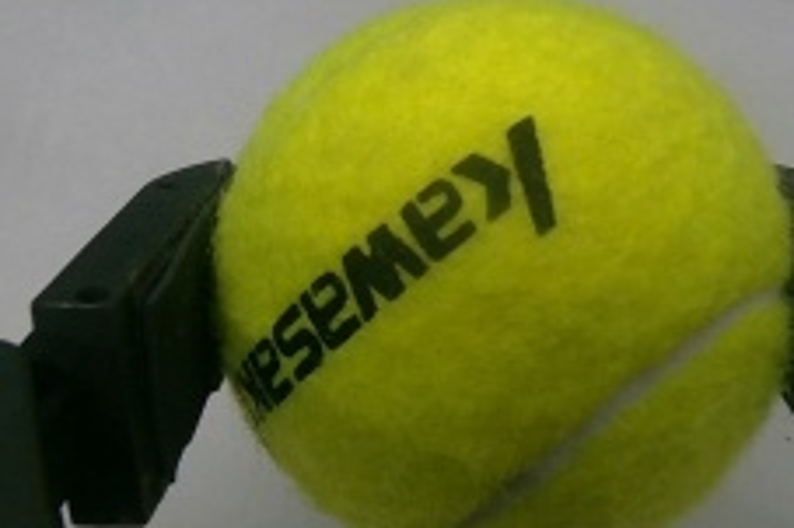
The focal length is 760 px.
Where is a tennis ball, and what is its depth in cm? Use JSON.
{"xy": [505, 222], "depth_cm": 6.8}
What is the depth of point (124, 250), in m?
0.077
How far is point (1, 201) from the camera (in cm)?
21.2
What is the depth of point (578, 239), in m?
0.068
